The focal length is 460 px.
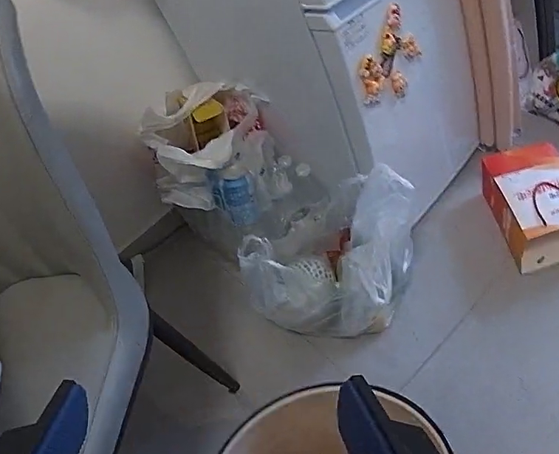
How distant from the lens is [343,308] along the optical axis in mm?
822

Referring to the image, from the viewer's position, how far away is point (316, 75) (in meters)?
0.786

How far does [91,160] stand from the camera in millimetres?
1055

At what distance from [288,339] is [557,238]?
62.0 cm

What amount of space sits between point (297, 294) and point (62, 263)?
0.408 metres

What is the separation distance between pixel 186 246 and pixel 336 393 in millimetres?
907

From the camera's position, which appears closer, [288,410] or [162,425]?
[288,410]

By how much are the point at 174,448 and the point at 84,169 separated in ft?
2.298

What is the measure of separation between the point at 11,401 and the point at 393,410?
48.2 centimetres

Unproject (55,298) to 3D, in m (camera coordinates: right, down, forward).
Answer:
(-0.335, 0.105, 0.616)

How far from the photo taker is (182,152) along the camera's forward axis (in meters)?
0.869

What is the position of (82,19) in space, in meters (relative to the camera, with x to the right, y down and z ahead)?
(-0.432, -0.490, 0.897)

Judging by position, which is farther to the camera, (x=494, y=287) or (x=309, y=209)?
(x=309, y=209)

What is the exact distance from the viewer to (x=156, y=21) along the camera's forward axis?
3.306 feet

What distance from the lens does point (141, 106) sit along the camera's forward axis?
1.083m

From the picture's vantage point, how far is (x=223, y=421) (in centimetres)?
85.8

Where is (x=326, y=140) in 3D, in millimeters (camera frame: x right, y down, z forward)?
(97, -176, 917)

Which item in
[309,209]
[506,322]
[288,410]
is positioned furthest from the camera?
[309,209]

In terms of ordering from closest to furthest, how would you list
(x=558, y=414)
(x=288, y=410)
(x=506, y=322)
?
(x=288, y=410) → (x=558, y=414) → (x=506, y=322)

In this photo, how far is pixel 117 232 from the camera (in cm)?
118.6

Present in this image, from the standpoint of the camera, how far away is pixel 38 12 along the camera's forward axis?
2.714 ft

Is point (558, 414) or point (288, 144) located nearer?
point (558, 414)

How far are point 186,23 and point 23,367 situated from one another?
2.605 ft
